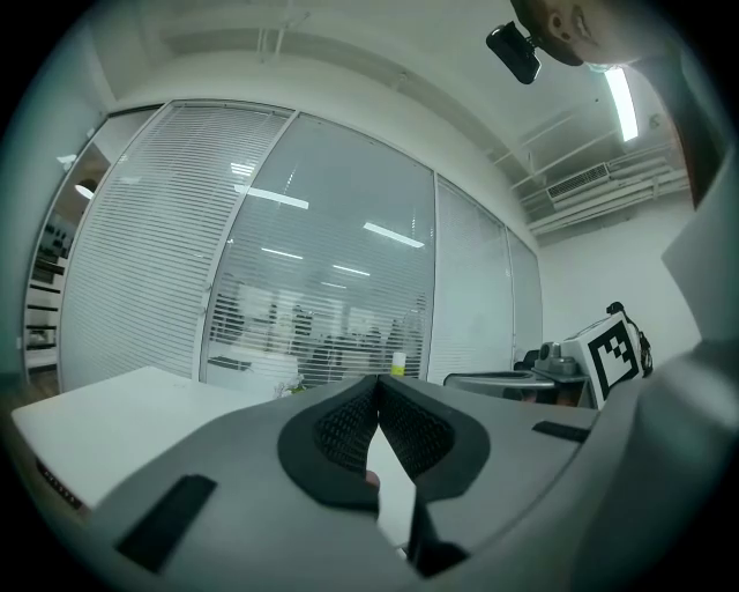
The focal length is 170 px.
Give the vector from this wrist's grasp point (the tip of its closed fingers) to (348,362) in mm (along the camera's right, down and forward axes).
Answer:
(-111, 252, 621)

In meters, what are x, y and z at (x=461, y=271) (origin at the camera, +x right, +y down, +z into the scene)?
(0.619, -0.151, 1.120)

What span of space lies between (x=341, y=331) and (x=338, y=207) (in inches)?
23.55

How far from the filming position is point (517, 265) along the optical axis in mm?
1599

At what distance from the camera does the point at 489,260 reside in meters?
1.314

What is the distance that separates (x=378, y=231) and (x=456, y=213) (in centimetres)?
76.7

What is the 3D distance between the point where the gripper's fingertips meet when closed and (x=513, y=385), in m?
0.112

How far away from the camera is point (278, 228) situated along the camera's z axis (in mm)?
682

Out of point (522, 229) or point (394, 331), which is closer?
point (394, 331)

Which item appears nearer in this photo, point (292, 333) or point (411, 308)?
point (292, 333)

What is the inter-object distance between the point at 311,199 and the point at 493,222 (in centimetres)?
170.8

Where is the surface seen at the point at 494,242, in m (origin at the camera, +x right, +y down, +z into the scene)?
(1.166, -0.482, 1.418)

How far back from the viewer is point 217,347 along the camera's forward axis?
524 millimetres

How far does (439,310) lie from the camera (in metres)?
0.982

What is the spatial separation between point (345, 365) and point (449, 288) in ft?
2.520

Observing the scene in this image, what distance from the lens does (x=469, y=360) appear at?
3.463 feet

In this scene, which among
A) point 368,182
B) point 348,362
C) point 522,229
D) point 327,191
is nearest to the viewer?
point 348,362

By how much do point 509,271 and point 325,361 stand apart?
6.039 ft

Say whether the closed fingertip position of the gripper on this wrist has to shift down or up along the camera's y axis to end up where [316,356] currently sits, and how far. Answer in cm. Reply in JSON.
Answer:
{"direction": "down", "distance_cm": 21.1}

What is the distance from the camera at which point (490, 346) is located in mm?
1177

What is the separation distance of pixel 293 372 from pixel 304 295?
320 mm

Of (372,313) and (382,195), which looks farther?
(382,195)

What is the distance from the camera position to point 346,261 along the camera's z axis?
0.793 m

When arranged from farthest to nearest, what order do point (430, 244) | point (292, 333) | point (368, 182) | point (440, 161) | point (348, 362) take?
point (440, 161) → point (430, 244) → point (368, 182) → point (348, 362) → point (292, 333)

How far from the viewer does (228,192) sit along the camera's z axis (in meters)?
0.588

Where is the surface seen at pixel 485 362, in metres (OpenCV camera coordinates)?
(0.862, 0.526, 1.132)

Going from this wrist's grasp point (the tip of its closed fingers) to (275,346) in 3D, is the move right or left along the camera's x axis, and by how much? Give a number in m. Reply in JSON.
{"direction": "left", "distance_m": 0.387}
